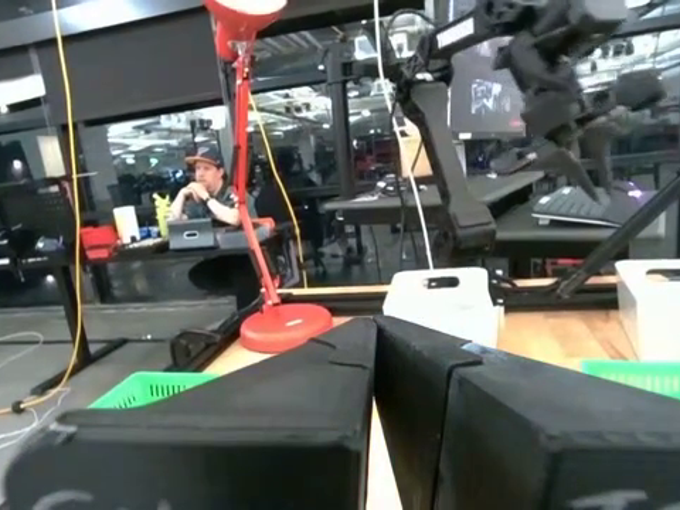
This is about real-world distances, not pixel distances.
The distance from pixel 156,347 to pixel 23,155 is 1.66 m.
The camera's distance to pixel 115,196 is greater than its distance to pixel 156,347 by 0.48 m.
Along the camera's viewing axis, pixel 115,312 is 3.12 m out.
